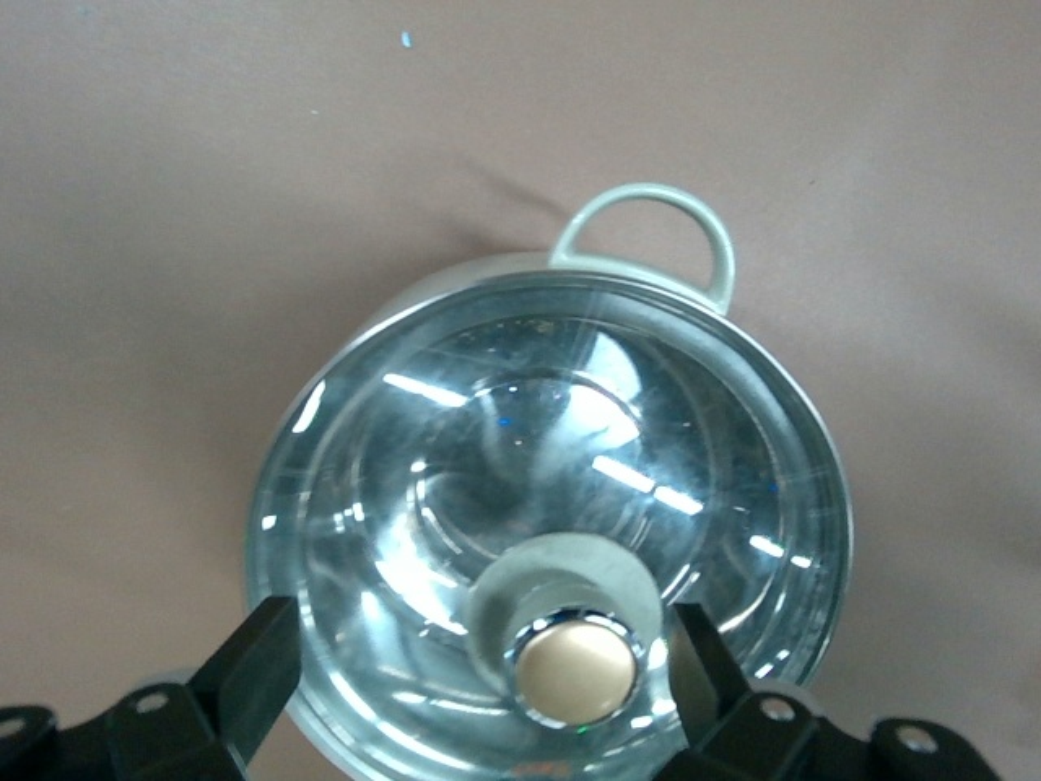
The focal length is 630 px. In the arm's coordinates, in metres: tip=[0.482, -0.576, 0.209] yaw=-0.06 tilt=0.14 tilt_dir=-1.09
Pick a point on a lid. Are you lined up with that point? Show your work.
Lid: pixel (537, 414)
Spot straight below the gripper: (484, 558)
Gap right in the image ≈ 0.030 m
Gap up in the image ≈ 0.019 m
Image right, in the arm's axes = (cos(yaw), sin(yaw)) = (cos(-0.06), sin(-0.06)) = (0.998, -0.060)
Image up, in the arm's axes = (-sin(yaw), cos(yaw)) = (0.060, 0.998)
Move = gap right × image right + gap up × image up = 0.030 × (0.998, -0.060) + 0.019 × (0.060, 0.998) = (0.031, 0.017) m
New position = tip + move = (0.482, -0.576) + (0.031, 0.017) = (0.513, -0.559) m
Length of the move = √(0.031² + 0.017²) = 0.035 m
Lined up (within 0.02 m)? 0.035 ≥ 0.02, so no
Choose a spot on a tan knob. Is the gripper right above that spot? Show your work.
Tan knob: pixel (576, 667)
Spot straight below the gripper: (484, 558)
Gap right in the image ≈ 0.026 m
Gap up in the image ≈ -0.022 m
Image right, in the arm's axes = (cos(yaw), sin(yaw)) = (cos(-0.06), sin(-0.06)) = (0.998, -0.060)
Image up, in the arm's axes = (-sin(yaw), cos(yaw)) = (0.060, 0.998)
Move = gap right × image right + gap up × image up = 0.026 × (0.998, -0.060) + (-0.022) × (0.060, 0.998) = (0.025, -0.024) m
New position = tip + move = (0.482, -0.576) + (0.025, -0.024) = (0.507, -0.600) m
Length of the move = √(0.025² + (-0.024)²) = 0.035 m
Lined up (within 0.02 m)? 0.035 ≥ 0.02, so no
